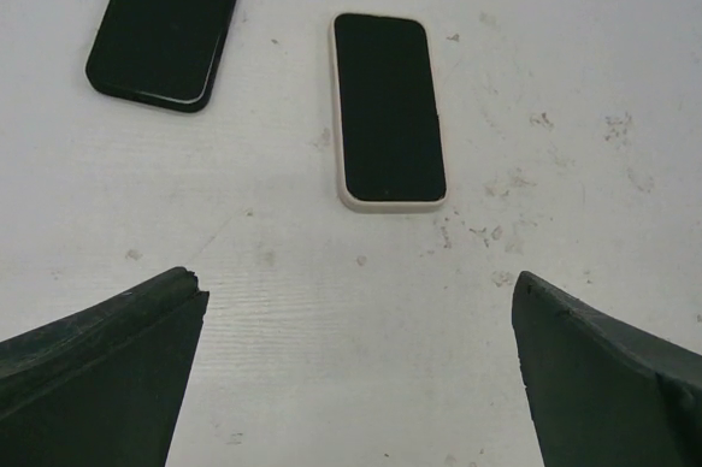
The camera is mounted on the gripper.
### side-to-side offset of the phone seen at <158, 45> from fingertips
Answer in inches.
left: 5.3 inches

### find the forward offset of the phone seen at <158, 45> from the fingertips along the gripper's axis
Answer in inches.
roughly 8.5 inches

